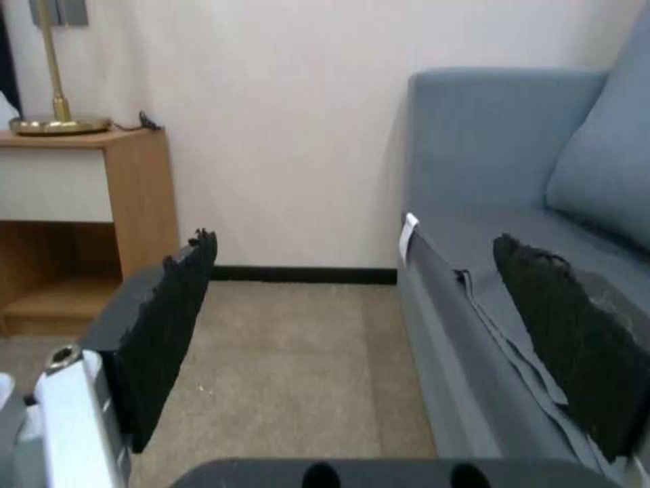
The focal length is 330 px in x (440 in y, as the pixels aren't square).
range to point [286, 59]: 1073 millimetres
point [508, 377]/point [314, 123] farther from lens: Point [314, 123]
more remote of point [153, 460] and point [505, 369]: Point [153, 460]
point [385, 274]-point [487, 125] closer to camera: Point [487, 125]
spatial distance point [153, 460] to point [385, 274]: 859 millimetres
